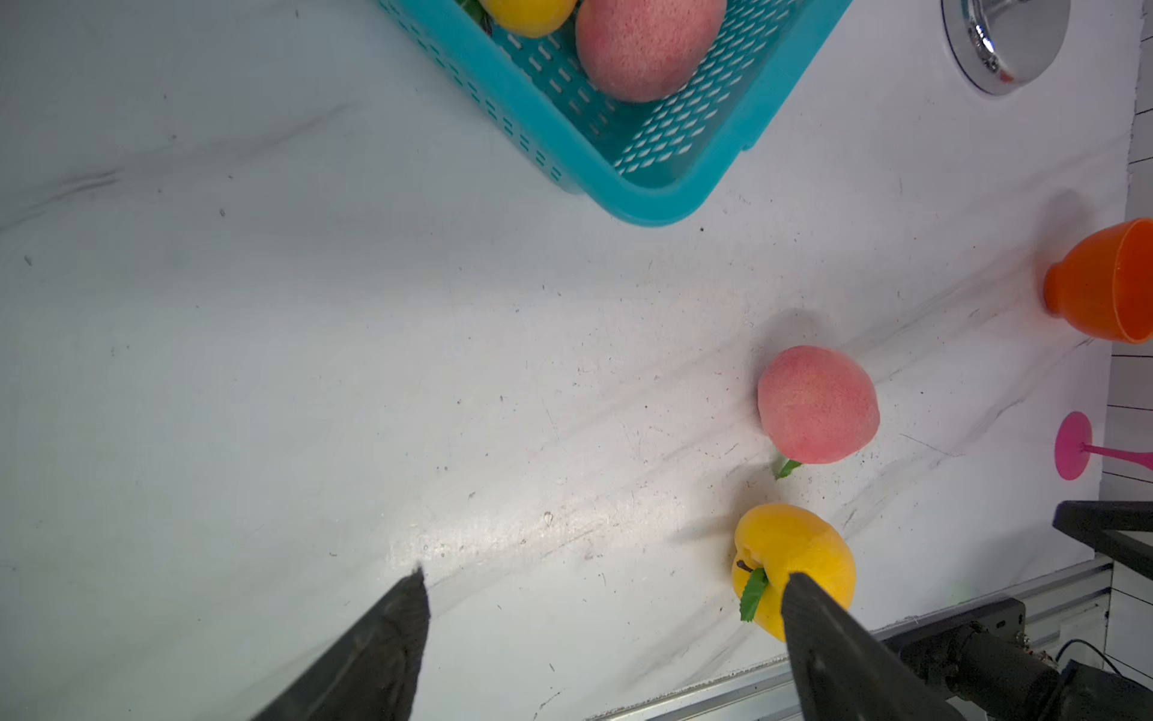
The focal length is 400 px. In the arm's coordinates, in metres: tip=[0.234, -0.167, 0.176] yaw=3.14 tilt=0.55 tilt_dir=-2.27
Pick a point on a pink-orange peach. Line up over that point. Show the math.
Pink-orange peach: at (818, 409)
Where the gripper would land: (498, 436)
Offset right in the image ≈ 0.189 m
Offset up in the image ≈ 0.013 m
Image right, in the arm's axes = (cos(yaw), sin(yaw)) = (cos(3.14), sin(3.14)) = (-1.000, 0.002)
Image up, in the arm's axes = (-sin(yaw), cos(yaw)) = (-0.002, -1.000)
Move = offset right · image right + offset up · image up = 0.189 · (-1.000, 0.002) + 0.013 · (-0.002, -1.000) = (-0.189, -0.013) m
New position = tip + move = (0.234, -0.167) + (-0.189, -0.013) = (0.045, -0.180) m
Distance to move = √((-0.189)² + (-0.013)²) = 0.189 m
Lined up to begin with (within 0.02 m)? 0.189 ≥ 0.02, so no
